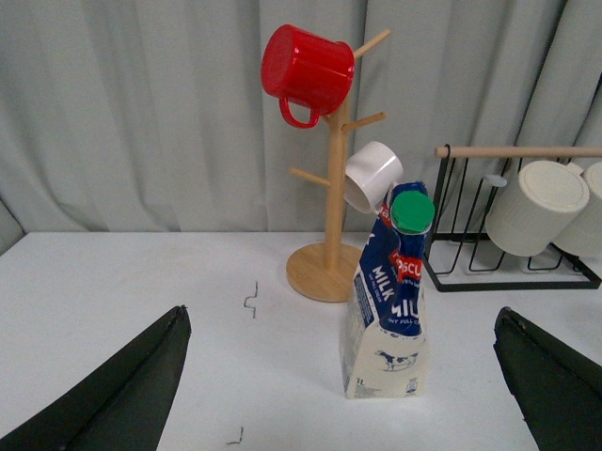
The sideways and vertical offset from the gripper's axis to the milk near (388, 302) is 6.2 cm right and 13.2 cm down.
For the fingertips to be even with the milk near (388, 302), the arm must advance 15.7 cm.
